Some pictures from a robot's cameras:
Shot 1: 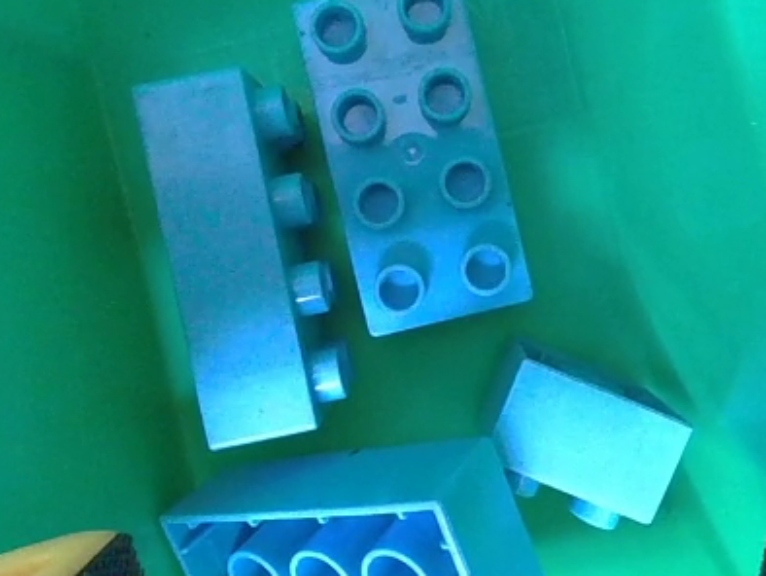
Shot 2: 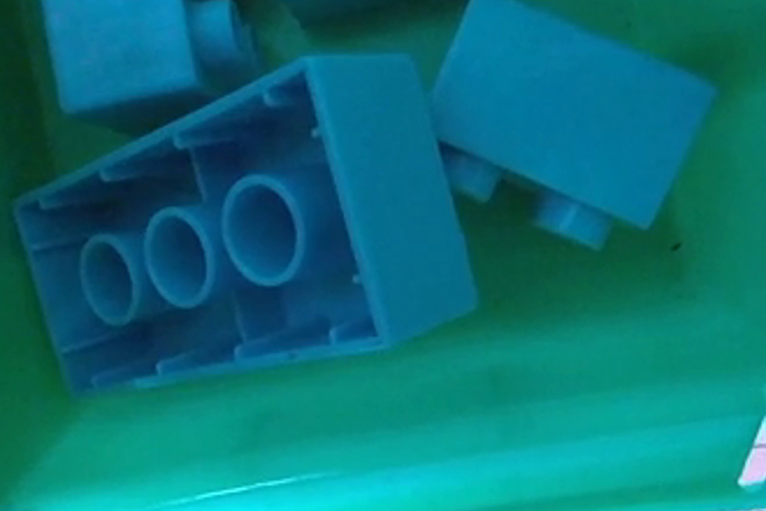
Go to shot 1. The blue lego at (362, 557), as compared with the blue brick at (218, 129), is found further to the right in the image.
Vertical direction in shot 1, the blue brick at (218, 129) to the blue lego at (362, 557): down.
